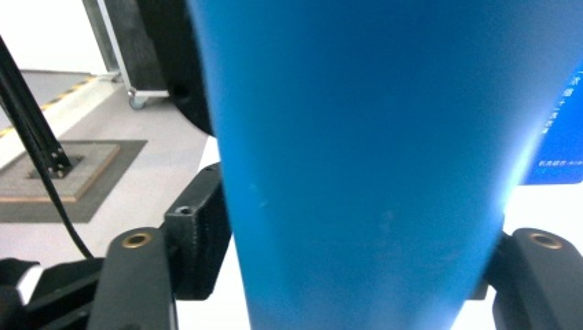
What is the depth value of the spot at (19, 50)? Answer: 2470 millimeters
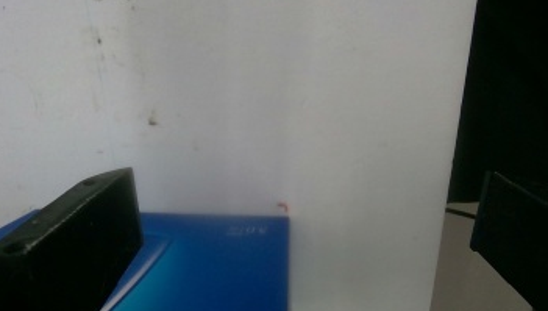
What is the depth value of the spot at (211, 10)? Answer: 265 millimeters
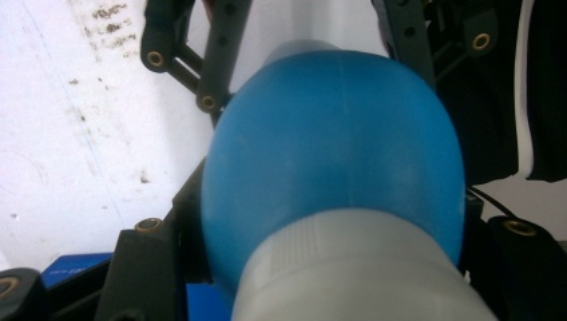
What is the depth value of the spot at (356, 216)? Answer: 66 millimeters
